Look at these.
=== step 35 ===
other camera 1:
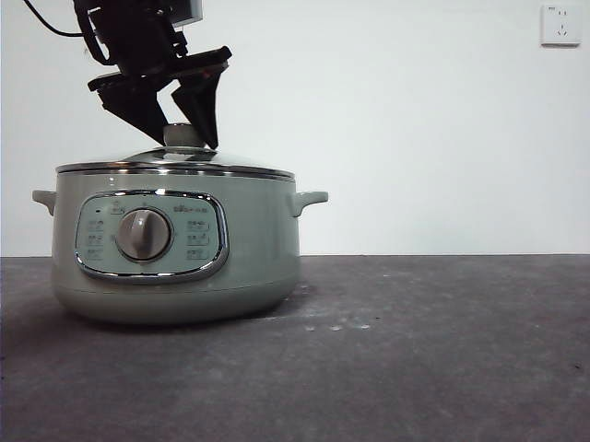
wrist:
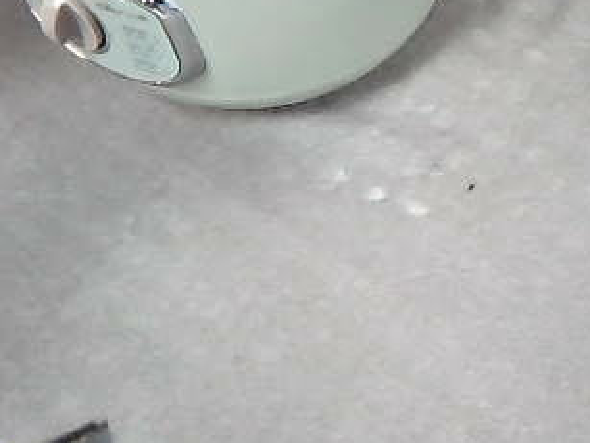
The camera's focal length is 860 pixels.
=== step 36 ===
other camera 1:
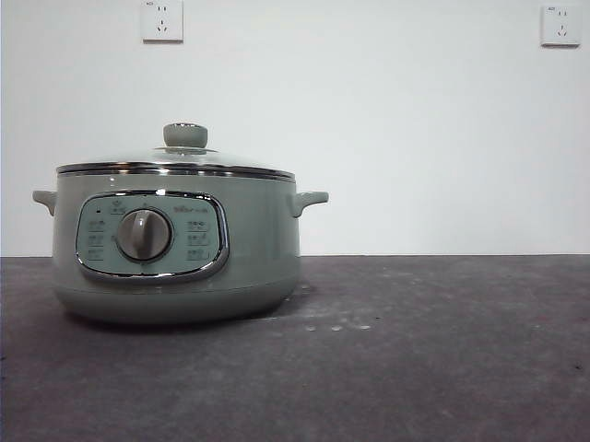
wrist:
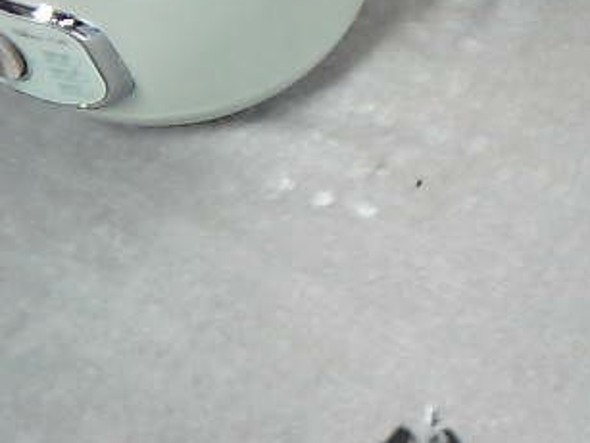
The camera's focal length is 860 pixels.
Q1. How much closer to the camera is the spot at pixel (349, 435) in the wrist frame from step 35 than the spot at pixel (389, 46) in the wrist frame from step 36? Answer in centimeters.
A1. 9.2 cm.

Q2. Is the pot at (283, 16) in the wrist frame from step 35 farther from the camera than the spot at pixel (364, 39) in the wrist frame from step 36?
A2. Nope.

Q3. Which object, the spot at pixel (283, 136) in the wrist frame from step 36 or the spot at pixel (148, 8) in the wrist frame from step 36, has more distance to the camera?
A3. The spot at pixel (283, 136) in the wrist frame from step 36.

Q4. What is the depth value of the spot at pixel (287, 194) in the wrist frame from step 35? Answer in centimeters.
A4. 50.2 cm.

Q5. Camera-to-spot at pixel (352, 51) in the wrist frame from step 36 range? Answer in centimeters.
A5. 53.1 cm.

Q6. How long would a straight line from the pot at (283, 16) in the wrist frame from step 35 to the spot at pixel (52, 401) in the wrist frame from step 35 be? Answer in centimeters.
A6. 22.8 cm.

